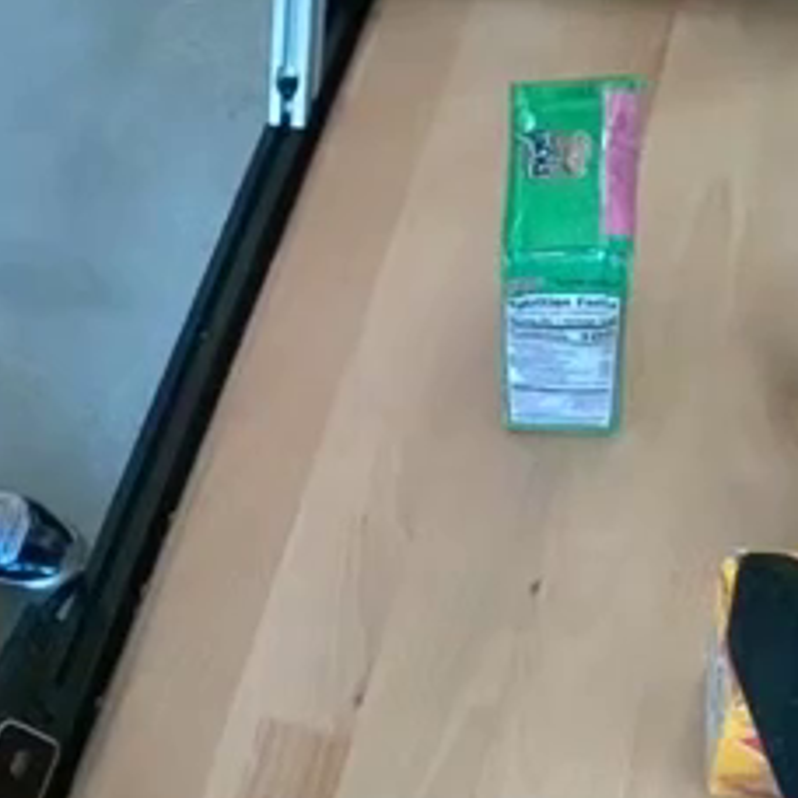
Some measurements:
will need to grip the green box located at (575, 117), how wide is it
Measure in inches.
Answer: My estimate is 1.4 inches.
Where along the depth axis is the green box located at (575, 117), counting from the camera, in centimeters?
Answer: Somewhere near 35.0 centimeters.
